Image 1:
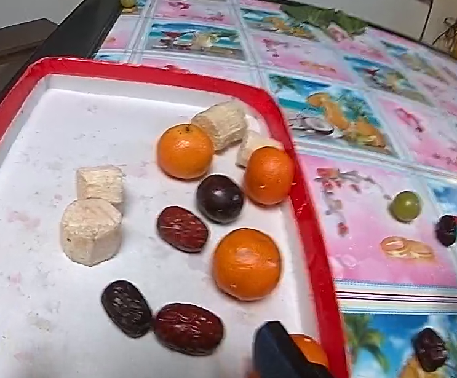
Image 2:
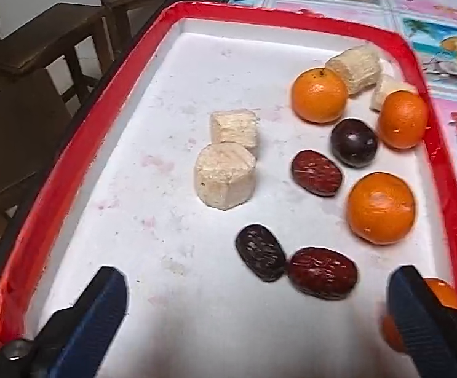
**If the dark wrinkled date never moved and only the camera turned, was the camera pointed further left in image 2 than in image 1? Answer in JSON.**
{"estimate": "yes"}

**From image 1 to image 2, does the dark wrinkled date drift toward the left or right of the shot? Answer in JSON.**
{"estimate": "right"}

